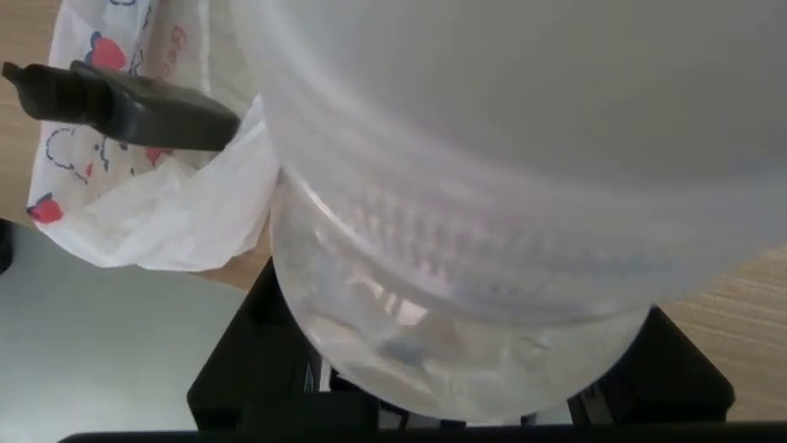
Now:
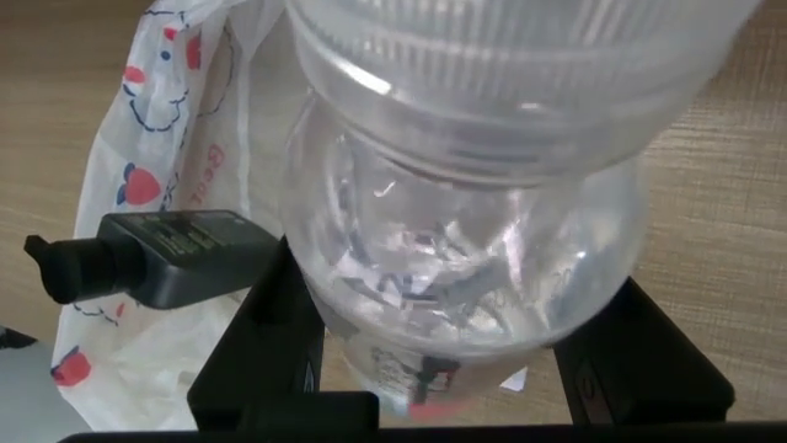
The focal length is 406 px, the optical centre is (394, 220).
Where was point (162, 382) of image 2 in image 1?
[131, 225]
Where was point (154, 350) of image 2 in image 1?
[121, 203]
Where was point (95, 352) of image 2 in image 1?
[67, 201]
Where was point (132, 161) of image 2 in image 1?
[98, 30]
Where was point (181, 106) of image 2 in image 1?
out of view
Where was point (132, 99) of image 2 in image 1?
out of view
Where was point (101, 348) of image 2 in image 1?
[73, 200]
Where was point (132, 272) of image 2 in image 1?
[100, 108]
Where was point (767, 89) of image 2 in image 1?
out of view
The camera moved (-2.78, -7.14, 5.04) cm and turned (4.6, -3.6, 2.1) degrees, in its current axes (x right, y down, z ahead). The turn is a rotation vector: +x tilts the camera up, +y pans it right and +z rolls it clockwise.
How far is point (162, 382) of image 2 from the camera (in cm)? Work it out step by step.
Same point in image 1: (131, 225)
Lens distortion: small
Corrected for the turn = (131, 225) rotated by (-4.6, 3.6, -2.1) degrees = (166, 266)
Shift in y = 266 - 382 = -116 px
Pixels from centre = 266 - 220 = 46 px
Depth = (focal length × move down - pixels from centre × move ahead) / shift = (406 × (-7.14) - 46 × 5.04) / (-116) = (-2898.84 - 231.84) / (-116) = -3130.68 / (-116) = 27.0 cm
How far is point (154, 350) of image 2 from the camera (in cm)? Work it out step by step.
Same point in image 1: (121, 203)
Lens distortion: small
Corrected for the turn = (121, 203) rotated by (-4.6, 3.6, -2.1) degrees = (157, 245)
Shift in y = 245 - 350 = -105 px
Pixels from centre = 245 - 220 = 25 px
Depth = (focal length × move down - pixels from centre × move ahead) / shift = (406 × (-7.14) - 25 × 5.04) / (-105) = (-2898.84 - 126) / (-105) = -3024.84 / (-105) = 28.8 cm
